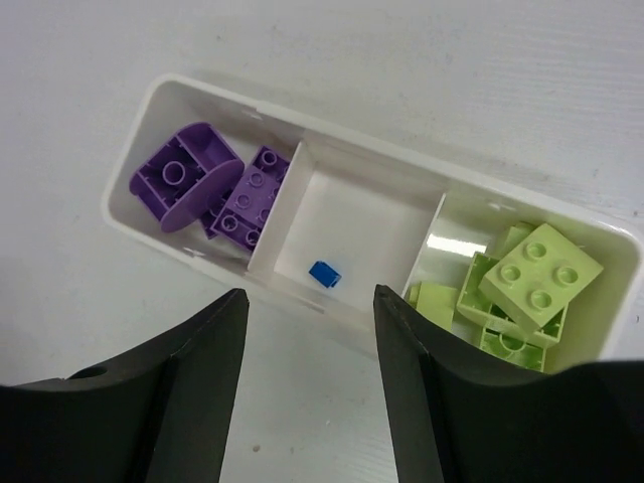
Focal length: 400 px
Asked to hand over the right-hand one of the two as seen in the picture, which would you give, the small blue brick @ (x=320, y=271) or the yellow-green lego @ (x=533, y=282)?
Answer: The yellow-green lego
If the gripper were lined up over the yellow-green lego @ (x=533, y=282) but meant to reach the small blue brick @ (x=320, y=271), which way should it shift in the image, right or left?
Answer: Left
